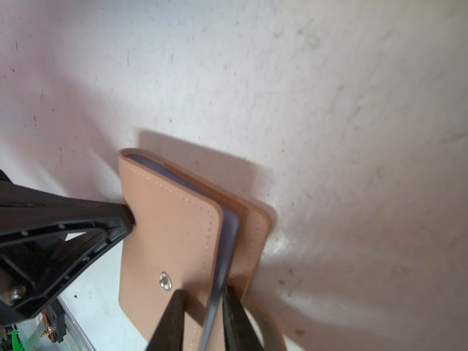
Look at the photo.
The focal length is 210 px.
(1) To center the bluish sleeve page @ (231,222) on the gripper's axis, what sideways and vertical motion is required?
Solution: 1.0 cm right, 3.6 cm up
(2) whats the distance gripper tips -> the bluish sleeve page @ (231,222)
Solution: roughly 3.8 cm
